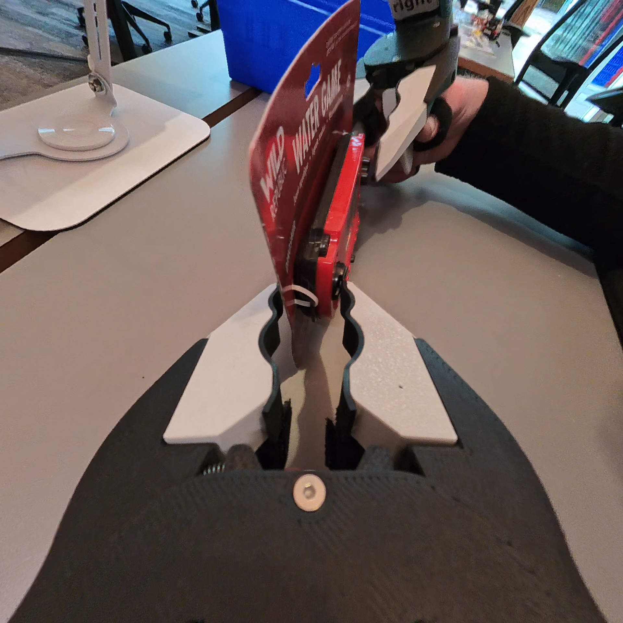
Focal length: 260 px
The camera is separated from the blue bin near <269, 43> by 347 mm.
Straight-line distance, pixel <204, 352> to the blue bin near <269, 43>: 452 mm.
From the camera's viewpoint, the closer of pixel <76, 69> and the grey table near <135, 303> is the grey table near <135, 303>.
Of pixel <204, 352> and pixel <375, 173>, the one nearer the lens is pixel <204, 352>.
